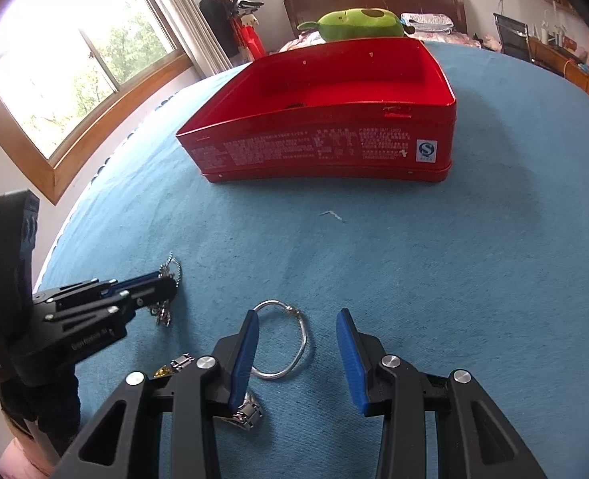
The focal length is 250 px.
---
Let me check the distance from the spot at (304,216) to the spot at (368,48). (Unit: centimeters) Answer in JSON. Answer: {"result_cm": 27.8}
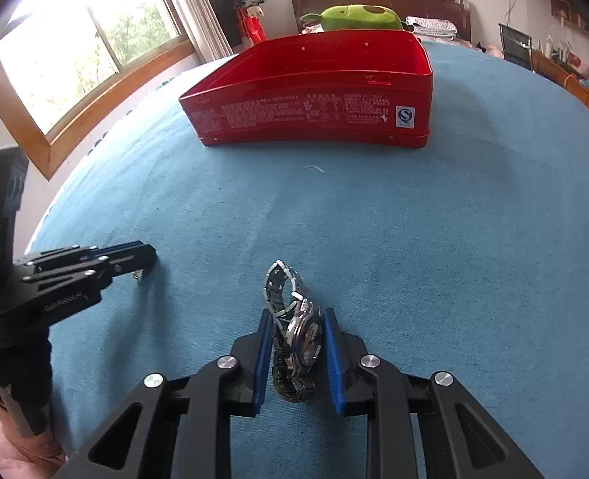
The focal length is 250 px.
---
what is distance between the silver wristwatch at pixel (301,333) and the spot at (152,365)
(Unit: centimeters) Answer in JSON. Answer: {"result_cm": 11.4}
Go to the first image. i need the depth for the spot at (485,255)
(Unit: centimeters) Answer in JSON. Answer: {"result_cm": 12.5}
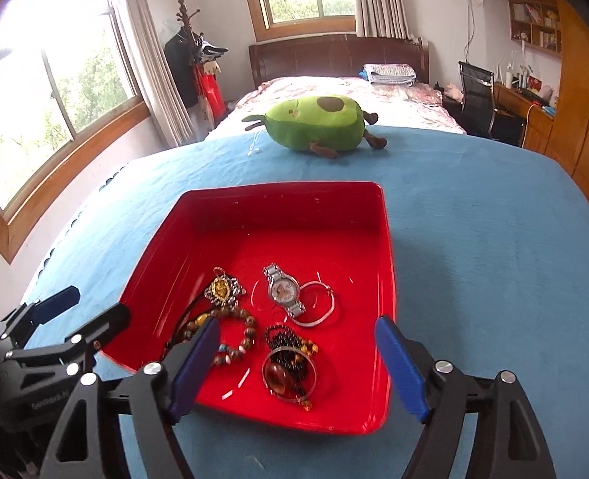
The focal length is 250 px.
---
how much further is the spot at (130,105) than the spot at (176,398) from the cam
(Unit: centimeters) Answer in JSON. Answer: {"result_cm": 130.8}
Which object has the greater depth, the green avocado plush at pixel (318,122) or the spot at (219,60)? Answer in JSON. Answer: {"result": "spot at (219,60)"}
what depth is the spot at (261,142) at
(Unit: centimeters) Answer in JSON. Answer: {"result_cm": 51.5}
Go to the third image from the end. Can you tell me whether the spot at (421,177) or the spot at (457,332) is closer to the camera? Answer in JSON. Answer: {"result": "spot at (457,332)"}
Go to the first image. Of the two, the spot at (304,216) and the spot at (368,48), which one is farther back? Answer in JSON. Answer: {"result": "spot at (368,48)"}
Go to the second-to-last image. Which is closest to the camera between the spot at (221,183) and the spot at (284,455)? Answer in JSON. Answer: {"result": "spot at (284,455)"}
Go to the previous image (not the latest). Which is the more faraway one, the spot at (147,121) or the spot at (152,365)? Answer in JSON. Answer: {"result": "spot at (147,121)"}
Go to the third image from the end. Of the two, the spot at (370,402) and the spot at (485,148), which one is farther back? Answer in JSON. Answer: {"result": "spot at (485,148)"}
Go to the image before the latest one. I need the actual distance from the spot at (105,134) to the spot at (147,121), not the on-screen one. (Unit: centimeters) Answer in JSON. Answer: {"result_cm": 27.7}
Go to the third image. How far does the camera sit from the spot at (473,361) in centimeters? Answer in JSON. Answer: {"result_cm": 16.2}
